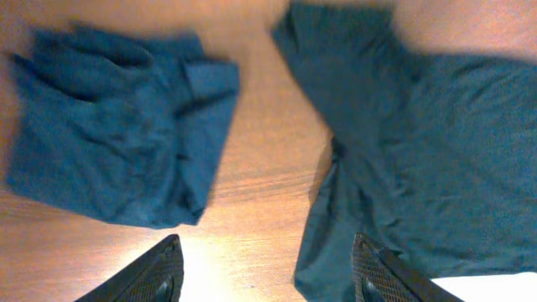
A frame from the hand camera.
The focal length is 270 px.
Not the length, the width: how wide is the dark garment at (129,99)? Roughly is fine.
~285 mm

